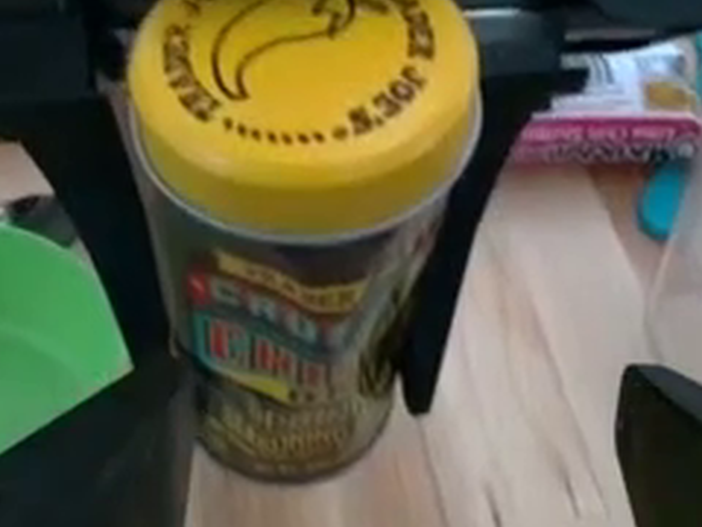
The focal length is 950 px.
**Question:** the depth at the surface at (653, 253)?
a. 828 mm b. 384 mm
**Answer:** b

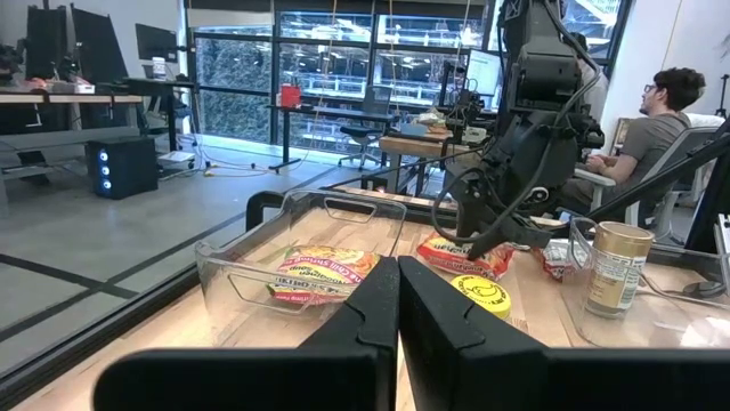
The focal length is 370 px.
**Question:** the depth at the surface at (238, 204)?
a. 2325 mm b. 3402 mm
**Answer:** b

